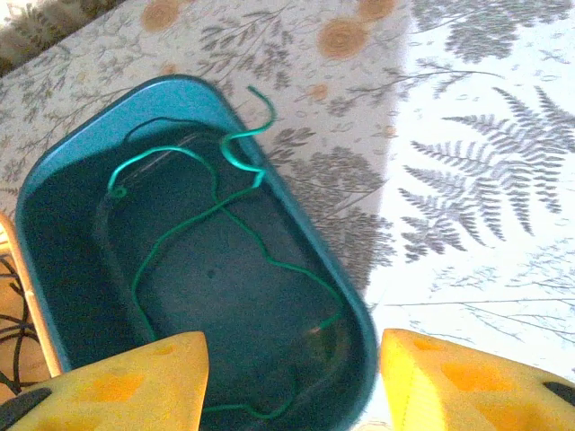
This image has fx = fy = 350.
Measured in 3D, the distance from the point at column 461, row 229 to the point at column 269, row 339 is fifteen centimetres.
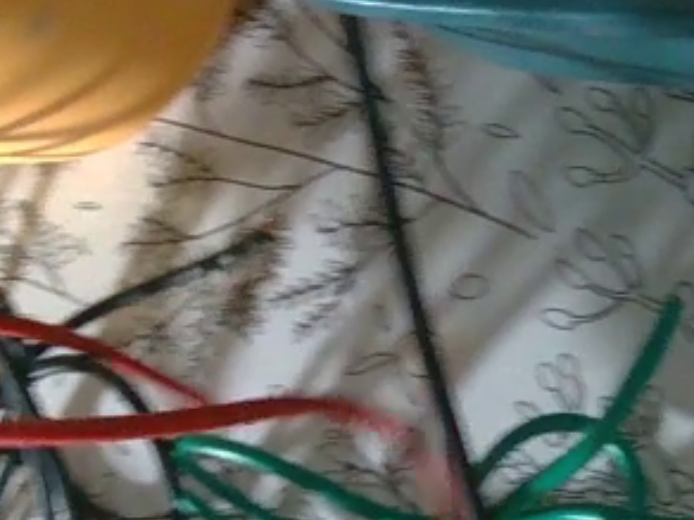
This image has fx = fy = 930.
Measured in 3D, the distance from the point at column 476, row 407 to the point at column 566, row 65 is six centimetres.
